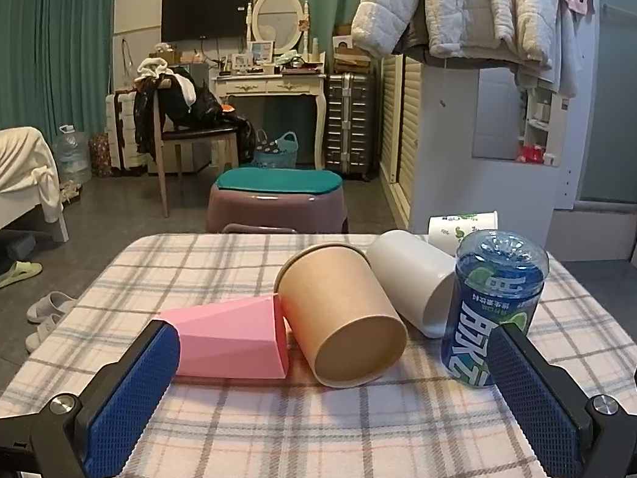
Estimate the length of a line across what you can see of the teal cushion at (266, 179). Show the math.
Physical size ≈ 31.3 cm
Edges: (219, 177), (341, 183)
Size in pixels = √((341 − 219)² + (183 − 177)²) = 122 px
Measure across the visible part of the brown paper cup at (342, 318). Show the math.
Physical size ≈ 11.6 cm
Edges: (305, 250), (375, 378)
Size in pixels = √((375 − 305)² + (378 − 250)²) = 146 px
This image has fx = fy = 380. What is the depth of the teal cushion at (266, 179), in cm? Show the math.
Distance = focal length × physical size / size in pixels = 380 × 31.3 / 122 = 97.5 cm
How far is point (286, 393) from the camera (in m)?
0.261
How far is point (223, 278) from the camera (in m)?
0.413
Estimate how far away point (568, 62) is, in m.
1.081
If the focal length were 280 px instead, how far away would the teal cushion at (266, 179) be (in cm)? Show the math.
Distance = focal length × physical size / size in pixels = 280 × 31.3 / 122 = 71.8 cm
